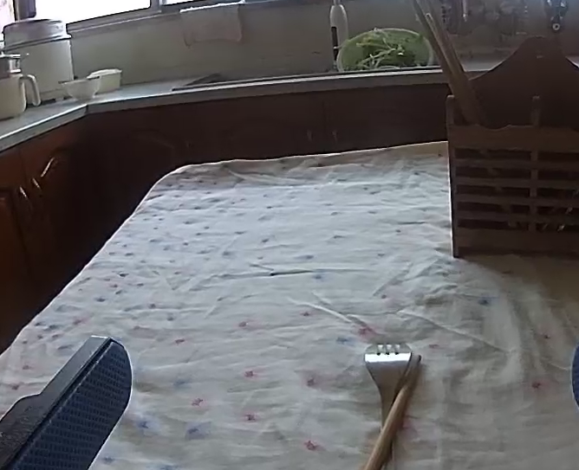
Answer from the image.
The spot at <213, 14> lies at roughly 1.88 m from the camera.
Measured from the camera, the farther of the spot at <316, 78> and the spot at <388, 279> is the spot at <316, 78>.
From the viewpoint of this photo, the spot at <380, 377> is 0.30 m away.
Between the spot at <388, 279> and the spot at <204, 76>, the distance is 1.65 m.
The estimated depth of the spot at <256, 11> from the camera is 1.87 m.
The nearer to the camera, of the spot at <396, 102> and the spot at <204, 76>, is the spot at <396, 102>.
